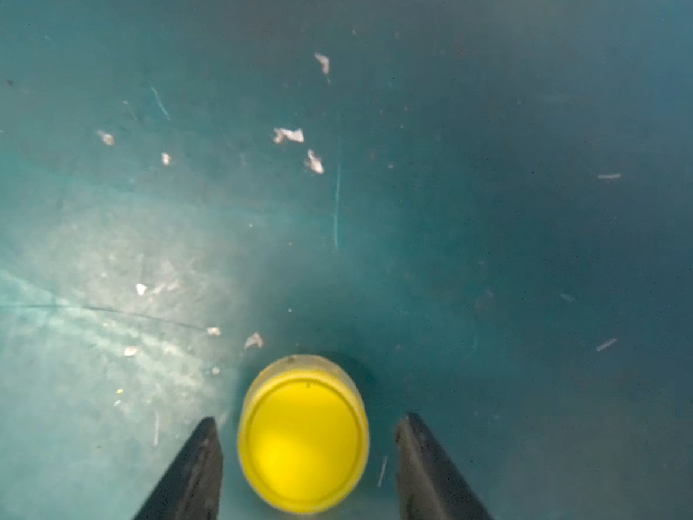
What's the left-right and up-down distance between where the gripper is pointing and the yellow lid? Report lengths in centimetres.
0.0 centimeters left, 0.2 centimeters up
